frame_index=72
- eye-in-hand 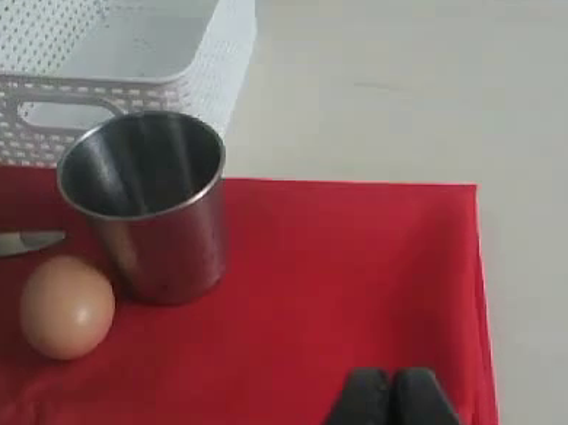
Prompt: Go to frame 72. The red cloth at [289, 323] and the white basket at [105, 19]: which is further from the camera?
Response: The white basket is the farther one.

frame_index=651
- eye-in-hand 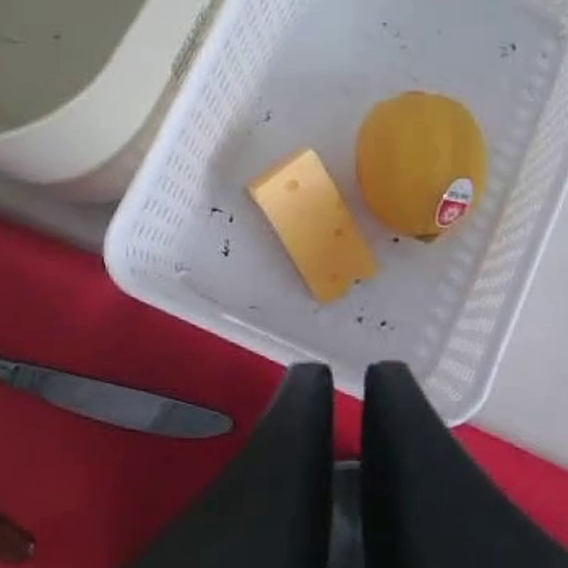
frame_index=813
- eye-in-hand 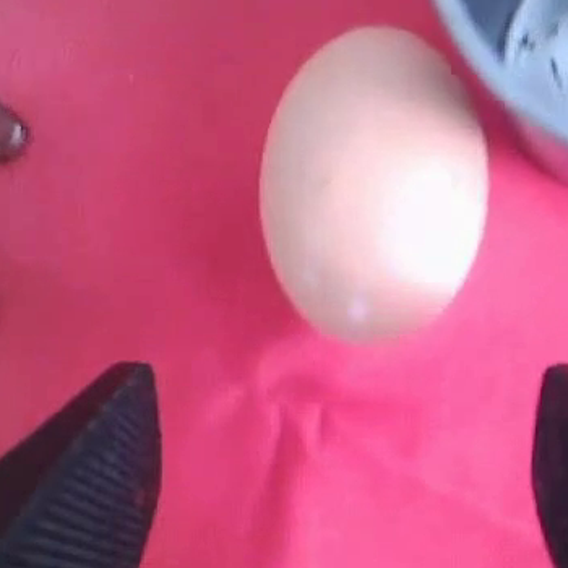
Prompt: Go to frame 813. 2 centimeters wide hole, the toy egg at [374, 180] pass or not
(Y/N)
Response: N

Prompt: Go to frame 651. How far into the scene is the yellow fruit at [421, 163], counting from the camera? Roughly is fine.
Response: Depth: 33 centimeters.

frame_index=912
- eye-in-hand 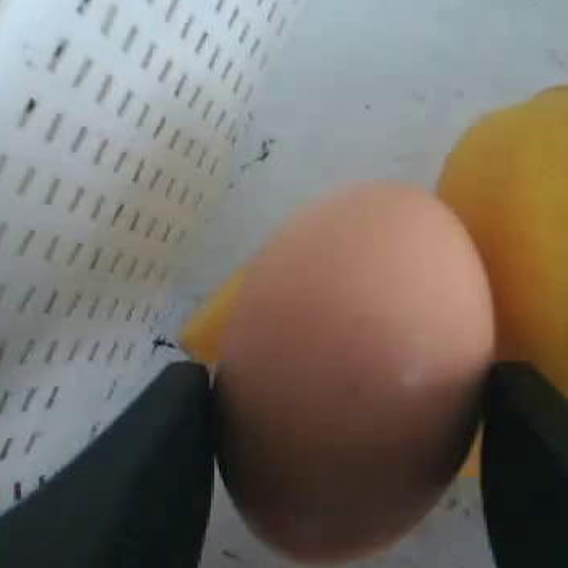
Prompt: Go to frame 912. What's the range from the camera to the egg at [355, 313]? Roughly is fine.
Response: Around 10 centimeters.

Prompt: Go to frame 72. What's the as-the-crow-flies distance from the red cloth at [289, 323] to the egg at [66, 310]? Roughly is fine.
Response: 11 centimeters or so.

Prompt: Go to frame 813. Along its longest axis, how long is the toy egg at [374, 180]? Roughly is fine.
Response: Best guess, 6 centimeters.

